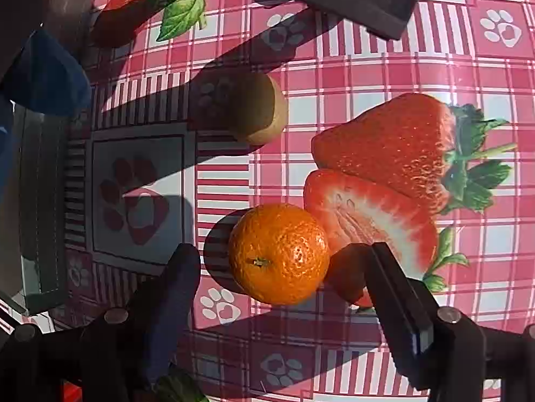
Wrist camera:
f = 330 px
When a scanner sweeps this picture from top to bottom, does it reach the small orange at pixel column 278, row 254 earlier than the brown round fruit at pixel column 260, row 116?
(A) yes
(B) no
Answer: (B) no
Cutting away the image from the top down, is the brown round fruit at pixel column 260, row 116 gone before the small orange at pixel column 278, row 254?
(A) no
(B) yes
Answer: (B) yes
